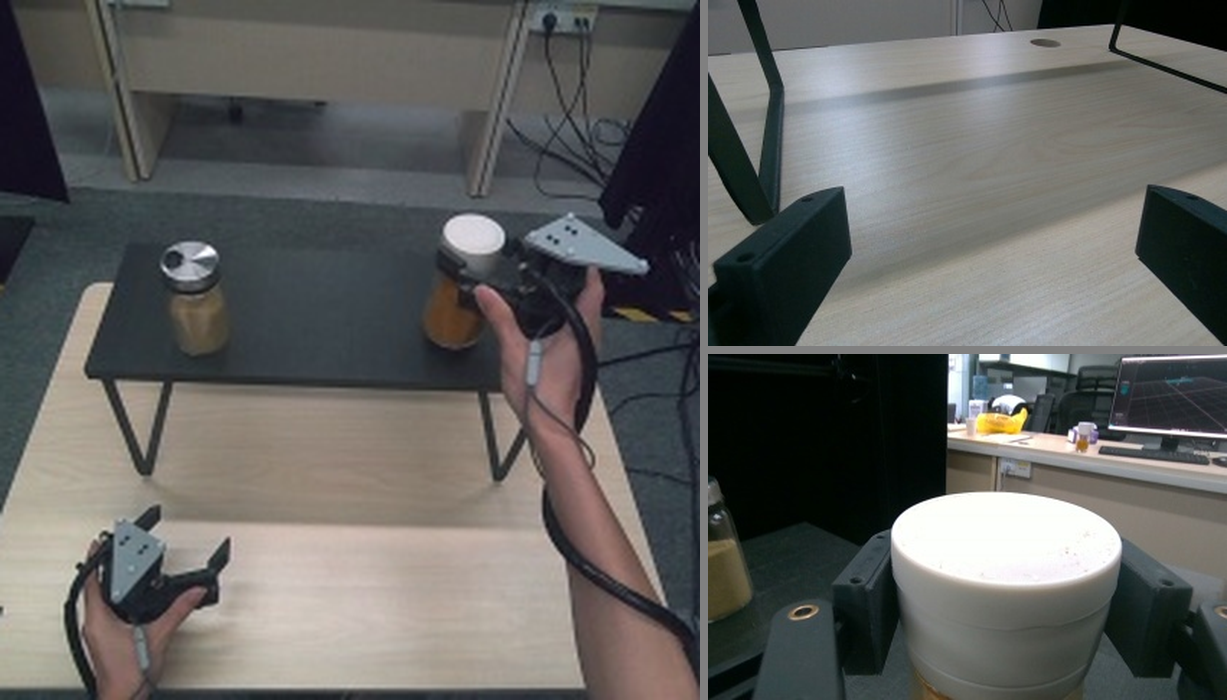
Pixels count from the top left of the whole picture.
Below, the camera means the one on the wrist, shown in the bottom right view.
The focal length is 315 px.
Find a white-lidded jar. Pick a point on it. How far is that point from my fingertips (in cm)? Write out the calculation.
Where the fingertips would meet: pixel (990, 545), depth ≈ 11.2 cm
White-lidded jar: pixel (1005, 585), depth ≈ 5.8 cm
Forward = object depth - fingertip depth = 5.8 - 11.2 = -5.4 cm
Right of the fingertips ≈ -0.1 cm
Down from the fingertips ≈ 0.4 cm
Distance = √(forward² + right² + down²) = √((-5.4)² + (-0.1)² + 0.4²) = 5.4 cm
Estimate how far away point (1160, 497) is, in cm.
119.4
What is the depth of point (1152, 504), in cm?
121.5
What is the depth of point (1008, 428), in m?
1.856
